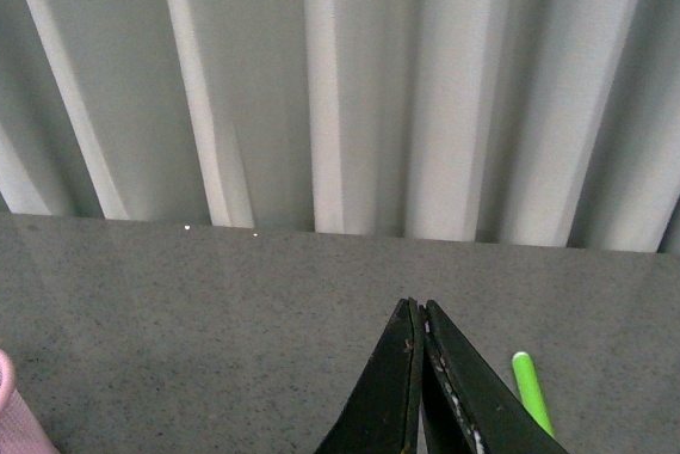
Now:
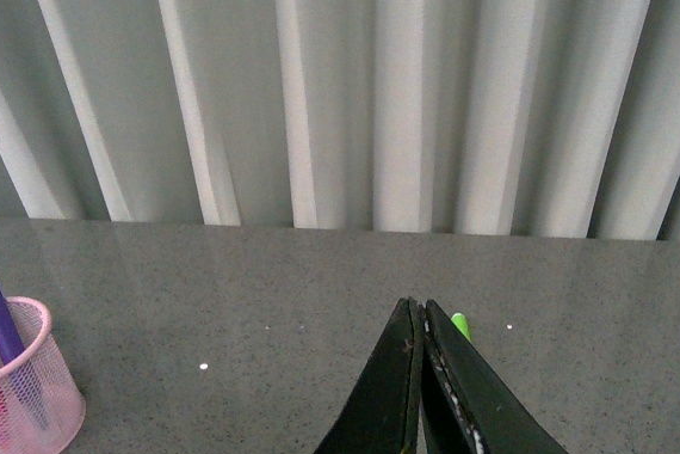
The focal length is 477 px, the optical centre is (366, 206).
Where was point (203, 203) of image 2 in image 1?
[211, 201]
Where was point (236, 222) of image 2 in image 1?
[249, 224]
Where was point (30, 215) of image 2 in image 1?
[11, 210]
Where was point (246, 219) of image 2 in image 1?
[260, 220]
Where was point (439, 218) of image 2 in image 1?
[484, 224]
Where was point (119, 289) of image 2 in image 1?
[112, 307]
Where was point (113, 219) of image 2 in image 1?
[107, 216]
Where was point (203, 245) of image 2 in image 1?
[211, 252]
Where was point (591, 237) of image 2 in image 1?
[661, 251]
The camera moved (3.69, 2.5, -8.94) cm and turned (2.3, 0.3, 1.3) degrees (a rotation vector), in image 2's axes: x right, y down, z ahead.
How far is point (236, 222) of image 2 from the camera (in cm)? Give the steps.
Same point in image 1: (249, 224)
Lens distortion: small
Corrected for the turn = (249, 224) rotated by (-2.3, -0.3, -1.3) degrees = (247, 246)
Parallax in y = 246 - 222 = 24 px
Pixels from centre = 246 - 206 = 40 px
Depth = (focal length * move down - pixels from centre * move ahead) / parallax = (477 * 2.5 - 40 * (-8.94)) / 24 = (1192.5 - (-357.6)) / 24 = 1550.1 / 24 = 64.6 cm
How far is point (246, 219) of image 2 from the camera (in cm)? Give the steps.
Same point in image 1: (260, 220)
Lens distortion: small
Corrected for the turn = (260, 220) rotated by (-2.3, -0.3, -1.3) degrees = (258, 242)
Parallax in y = 242 - 219 = 23 px
Pixels from centre = 242 - 206 = 36 px
Depth = (focal length * move down - pixels from centre * move ahead) / parallax = (477 * 2.5 - 36 * (-8.94)) / 23 = (1192.5 - (-321.84)) / 23 = 1514.34 / 23 = 65.8 cm
